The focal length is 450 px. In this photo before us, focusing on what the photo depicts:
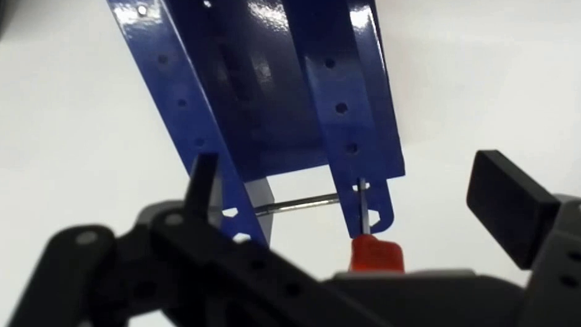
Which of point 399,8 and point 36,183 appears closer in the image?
point 399,8

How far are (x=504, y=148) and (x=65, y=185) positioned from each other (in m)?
0.306

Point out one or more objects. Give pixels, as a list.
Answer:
- metal shaft (305, 203)

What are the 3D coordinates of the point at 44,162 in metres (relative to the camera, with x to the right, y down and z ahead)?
(-0.177, -0.001, 0.321)

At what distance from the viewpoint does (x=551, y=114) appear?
0.279 metres

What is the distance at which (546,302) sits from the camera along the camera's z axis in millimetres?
81

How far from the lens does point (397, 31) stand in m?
0.260

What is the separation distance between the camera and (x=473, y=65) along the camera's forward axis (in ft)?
0.877

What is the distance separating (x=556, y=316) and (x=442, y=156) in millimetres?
229

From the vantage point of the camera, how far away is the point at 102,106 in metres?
0.295

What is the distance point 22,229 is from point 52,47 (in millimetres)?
160

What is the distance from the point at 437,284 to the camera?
0.310 ft

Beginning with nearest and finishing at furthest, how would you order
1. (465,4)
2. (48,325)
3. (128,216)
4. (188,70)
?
(48,325), (188,70), (465,4), (128,216)

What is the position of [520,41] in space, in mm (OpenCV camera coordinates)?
(131, -70, 259)

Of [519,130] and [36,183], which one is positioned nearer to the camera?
[519,130]

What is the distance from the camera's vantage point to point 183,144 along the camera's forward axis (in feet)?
0.712

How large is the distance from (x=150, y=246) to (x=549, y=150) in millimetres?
270

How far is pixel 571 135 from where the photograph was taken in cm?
28.5
